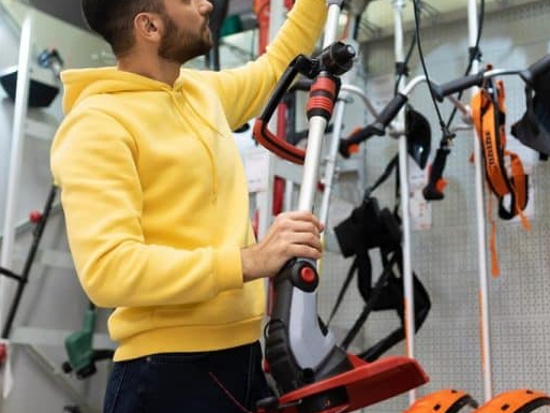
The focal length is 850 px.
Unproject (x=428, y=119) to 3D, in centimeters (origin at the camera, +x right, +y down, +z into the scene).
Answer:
(63, -35, 345)

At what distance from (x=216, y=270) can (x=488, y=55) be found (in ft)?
7.30

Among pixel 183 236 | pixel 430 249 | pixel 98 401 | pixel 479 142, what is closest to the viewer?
pixel 183 236

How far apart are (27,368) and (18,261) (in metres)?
0.45

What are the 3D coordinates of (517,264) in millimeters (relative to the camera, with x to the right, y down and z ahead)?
(889, 213, 3100)

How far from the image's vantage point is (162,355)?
154 cm

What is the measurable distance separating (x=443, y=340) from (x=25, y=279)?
5.44 feet

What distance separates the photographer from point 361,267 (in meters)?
3.09

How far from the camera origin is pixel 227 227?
1.65 m

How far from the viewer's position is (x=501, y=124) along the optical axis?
277 cm

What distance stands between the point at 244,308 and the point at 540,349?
175 centimetres

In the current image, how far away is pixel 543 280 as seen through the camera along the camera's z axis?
9.96ft

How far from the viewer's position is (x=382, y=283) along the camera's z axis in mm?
2967

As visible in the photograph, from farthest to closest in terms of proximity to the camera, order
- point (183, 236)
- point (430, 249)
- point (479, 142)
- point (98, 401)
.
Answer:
point (98, 401), point (430, 249), point (479, 142), point (183, 236)

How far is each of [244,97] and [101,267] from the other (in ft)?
2.18

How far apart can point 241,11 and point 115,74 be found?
2692 mm

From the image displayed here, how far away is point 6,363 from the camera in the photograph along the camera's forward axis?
3.46 meters

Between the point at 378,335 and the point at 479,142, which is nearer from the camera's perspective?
the point at 479,142

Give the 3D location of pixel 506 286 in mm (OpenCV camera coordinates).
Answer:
(851, 296, 3113)

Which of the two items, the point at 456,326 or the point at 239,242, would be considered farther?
the point at 456,326

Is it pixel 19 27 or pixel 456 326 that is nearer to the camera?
pixel 456 326

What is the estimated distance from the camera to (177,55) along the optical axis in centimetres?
173

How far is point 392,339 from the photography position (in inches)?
116
